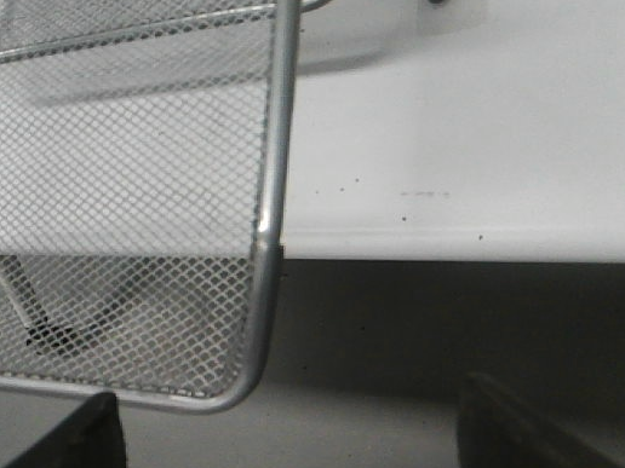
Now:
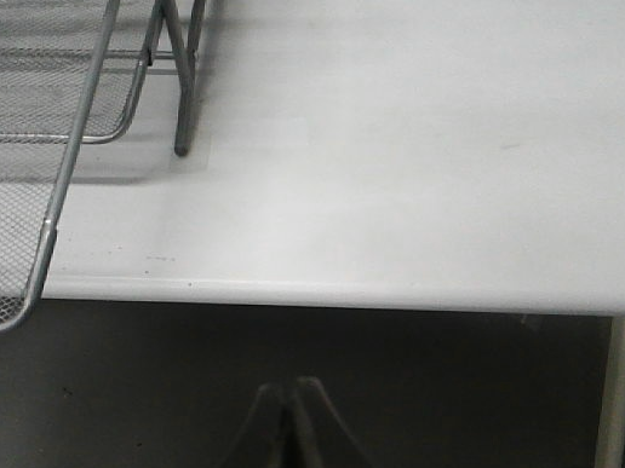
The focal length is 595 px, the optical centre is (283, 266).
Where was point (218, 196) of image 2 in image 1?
[514, 69]
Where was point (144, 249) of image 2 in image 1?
[396, 179]
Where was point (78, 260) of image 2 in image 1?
[297, 205]
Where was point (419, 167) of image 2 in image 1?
out of view
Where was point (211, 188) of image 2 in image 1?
[498, 54]
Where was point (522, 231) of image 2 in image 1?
out of view
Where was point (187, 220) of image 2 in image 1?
[462, 121]
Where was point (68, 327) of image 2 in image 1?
hidden
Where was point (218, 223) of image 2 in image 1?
[520, 119]
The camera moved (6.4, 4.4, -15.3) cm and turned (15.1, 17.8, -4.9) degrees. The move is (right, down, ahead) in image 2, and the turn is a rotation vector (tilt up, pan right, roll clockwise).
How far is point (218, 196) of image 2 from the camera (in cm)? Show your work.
Same point in image 1: (514, 69)
Lens distortion: small
With the camera's turn undone = (514, 69) rotated by (-15.1, -17.8, 4.9) degrees = (320, 251)
Parallax in x = 320 - 218 = 102 px
Pixels from centre = 320 - 283 = 37 px
Depth = (focal length * move right - pixels from centre * move ahead) / parallax = (595 * 6.4 - 37 * (-15.3)) / 102 = (3808 - (-566.1)) / 102 = 4374.1 / 102 = 42.9 cm
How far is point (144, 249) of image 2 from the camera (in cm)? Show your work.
Same point in image 1: (396, 179)
Lens distortion: small
With the camera's turn undone = (396, 179) rotated by (-15.1, -17.8, 4.9) degrees = (209, 340)
Parallax in y = 340 - 249 = 91 px
Pixels from centre = 340 - 266 = 74 px
Depth = (focal length * move down - pixels from centre * move ahead) / parallax = (595 * 4.4 - 74 * (-15.3)) / 91 = (2618 - (-1132.2)) / 91 = 3750.2 / 91 = 41.2 cm
